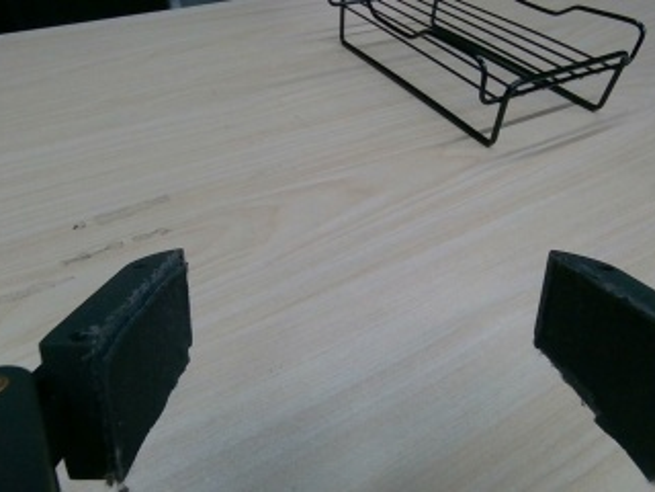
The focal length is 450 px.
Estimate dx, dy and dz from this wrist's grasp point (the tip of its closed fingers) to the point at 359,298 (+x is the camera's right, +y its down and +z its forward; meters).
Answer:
(0.006, 0.017, 0.093)

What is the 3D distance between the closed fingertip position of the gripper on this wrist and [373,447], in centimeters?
8.1

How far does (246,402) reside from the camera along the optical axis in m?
0.17

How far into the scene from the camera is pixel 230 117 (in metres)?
0.31

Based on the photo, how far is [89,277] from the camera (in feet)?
0.70

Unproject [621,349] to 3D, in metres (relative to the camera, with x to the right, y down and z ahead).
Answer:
(0.052, 0.018, 0.078)

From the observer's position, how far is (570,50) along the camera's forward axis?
40.4 cm

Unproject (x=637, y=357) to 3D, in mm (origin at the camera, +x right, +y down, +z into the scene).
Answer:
(53, 19, 75)

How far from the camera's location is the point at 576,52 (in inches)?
15.38

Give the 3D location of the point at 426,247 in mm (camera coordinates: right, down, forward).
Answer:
(51, 0, 230)

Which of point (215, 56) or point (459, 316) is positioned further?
point (215, 56)

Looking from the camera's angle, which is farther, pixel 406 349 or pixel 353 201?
pixel 353 201

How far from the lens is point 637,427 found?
0.250 ft

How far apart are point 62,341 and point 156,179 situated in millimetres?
220

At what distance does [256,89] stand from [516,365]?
0.27 m

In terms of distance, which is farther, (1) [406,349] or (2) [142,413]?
(1) [406,349]

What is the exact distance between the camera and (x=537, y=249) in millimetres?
230

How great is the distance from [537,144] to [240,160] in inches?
7.73

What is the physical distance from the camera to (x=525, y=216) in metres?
0.25

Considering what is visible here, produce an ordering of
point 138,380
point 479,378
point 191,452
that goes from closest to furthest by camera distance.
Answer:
point 138,380 < point 191,452 < point 479,378

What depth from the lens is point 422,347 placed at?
18.9cm

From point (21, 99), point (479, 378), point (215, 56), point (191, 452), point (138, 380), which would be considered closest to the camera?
point (138, 380)

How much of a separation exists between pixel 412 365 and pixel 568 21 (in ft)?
1.46

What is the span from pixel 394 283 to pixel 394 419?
66 mm

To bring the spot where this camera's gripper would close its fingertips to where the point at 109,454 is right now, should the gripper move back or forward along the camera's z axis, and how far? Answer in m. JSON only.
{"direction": "back", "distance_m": 0.048}

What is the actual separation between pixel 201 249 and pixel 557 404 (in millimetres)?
174

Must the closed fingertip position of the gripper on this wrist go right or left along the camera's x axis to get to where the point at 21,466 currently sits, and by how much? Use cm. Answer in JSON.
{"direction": "left", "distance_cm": 4.1}
